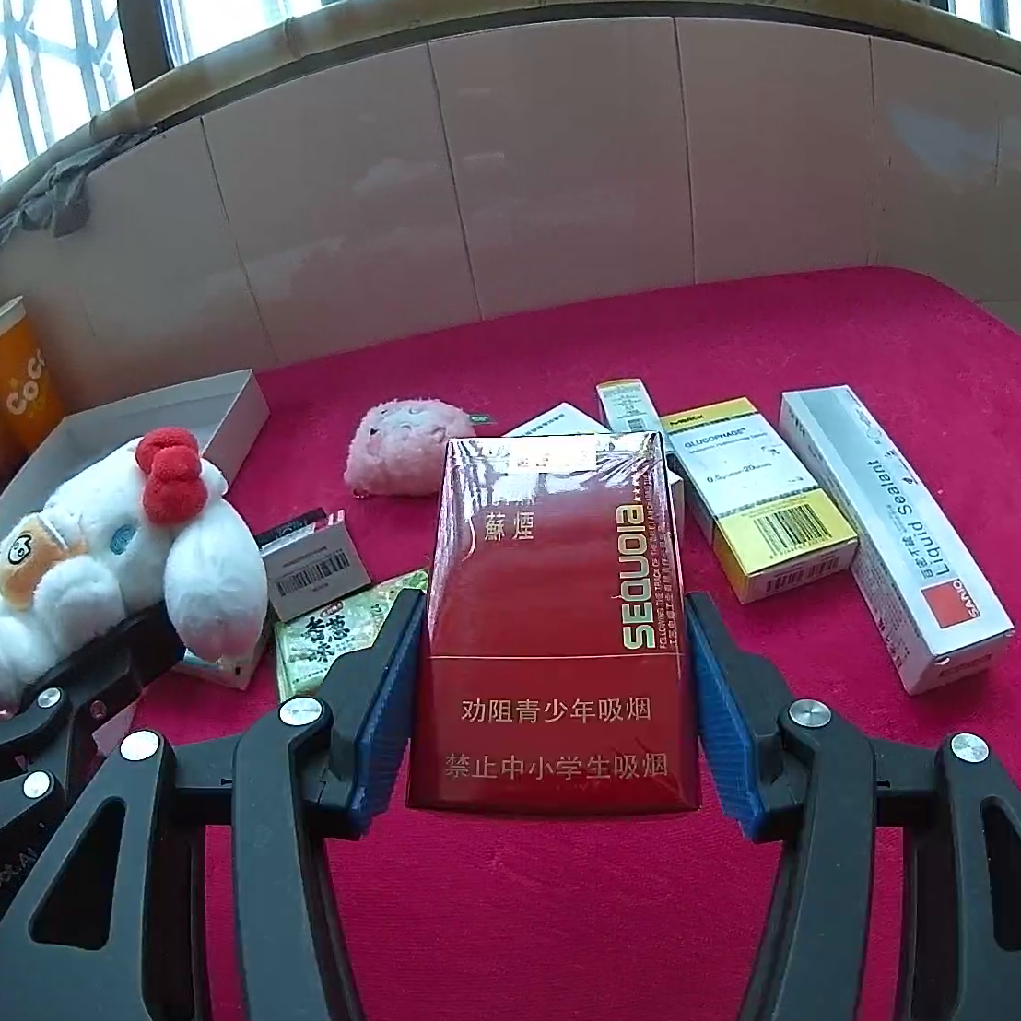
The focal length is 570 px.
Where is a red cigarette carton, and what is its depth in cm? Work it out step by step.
Position in the image: (558, 605)
Edges: (425, 629), (686, 622)
Span in the image = √((686 − 425)² + (629 − 622)²) = 261 px
True span ≈ 5.0 cm
Distance = focal length × true span / span in the image = 570 × 5.0 / 261 = 10.9 cm
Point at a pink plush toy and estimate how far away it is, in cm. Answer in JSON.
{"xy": [401, 448], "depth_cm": 28.7}
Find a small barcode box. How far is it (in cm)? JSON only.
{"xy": [309, 573], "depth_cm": 23.8}
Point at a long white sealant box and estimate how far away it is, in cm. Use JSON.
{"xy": [890, 533], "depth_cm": 20.4}
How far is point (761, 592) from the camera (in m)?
0.22
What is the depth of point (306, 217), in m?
0.41
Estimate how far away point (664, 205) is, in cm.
43.9
